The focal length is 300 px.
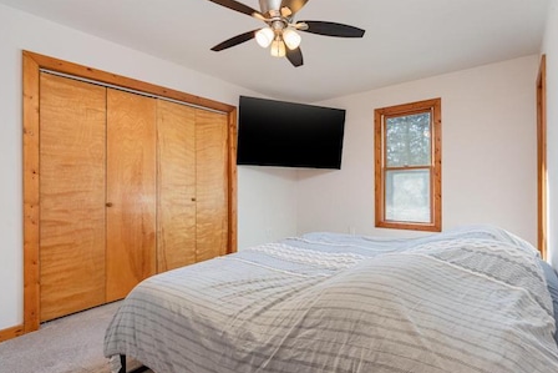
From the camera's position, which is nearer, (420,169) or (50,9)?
(50,9)

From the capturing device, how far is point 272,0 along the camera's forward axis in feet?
6.15

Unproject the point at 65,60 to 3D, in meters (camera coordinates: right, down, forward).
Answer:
(-1.83, -1.10, 3.00)

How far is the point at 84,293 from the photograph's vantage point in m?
3.09

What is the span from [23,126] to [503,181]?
4.56 m

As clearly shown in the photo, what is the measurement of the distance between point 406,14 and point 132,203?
3.18m

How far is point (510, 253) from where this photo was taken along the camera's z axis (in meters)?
1.28

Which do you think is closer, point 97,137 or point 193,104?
point 97,137

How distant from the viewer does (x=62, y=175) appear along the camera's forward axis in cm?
300

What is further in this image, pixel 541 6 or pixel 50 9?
pixel 50 9

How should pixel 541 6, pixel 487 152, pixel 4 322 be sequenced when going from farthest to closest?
pixel 487 152
pixel 4 322
pixel 541 6

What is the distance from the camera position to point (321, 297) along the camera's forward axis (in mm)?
1029

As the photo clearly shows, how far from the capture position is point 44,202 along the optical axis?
290cm

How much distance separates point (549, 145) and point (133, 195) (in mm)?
3813

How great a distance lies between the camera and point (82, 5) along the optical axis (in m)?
2.64

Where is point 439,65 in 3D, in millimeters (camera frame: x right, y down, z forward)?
(1841, -1369, 3213)

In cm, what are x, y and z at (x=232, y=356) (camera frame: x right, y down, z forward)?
(-16, 64, 115)

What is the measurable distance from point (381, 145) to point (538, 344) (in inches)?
140

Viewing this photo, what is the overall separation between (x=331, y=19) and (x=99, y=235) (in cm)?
294

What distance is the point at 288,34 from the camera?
6.39 ft

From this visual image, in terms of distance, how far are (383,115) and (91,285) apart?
387 centimetres

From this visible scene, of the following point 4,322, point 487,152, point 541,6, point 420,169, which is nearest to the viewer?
point 541,6

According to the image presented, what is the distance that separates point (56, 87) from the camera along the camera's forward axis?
2991mm
